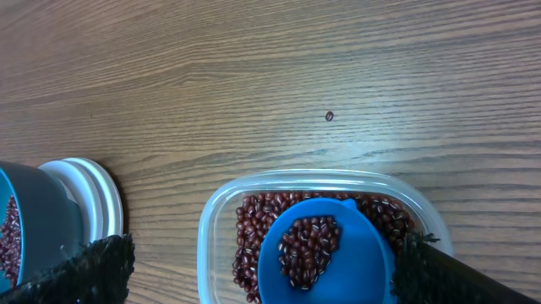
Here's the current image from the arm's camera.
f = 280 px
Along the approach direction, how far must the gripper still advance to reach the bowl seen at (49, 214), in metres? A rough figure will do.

0.13 m

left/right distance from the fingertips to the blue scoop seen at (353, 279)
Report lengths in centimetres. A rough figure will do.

Right: 6 cm

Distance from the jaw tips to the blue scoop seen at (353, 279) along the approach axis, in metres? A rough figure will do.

0.07 m

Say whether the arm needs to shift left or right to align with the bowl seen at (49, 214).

Left

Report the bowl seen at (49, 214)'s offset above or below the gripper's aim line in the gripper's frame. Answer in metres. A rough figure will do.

Down: 0.09 m

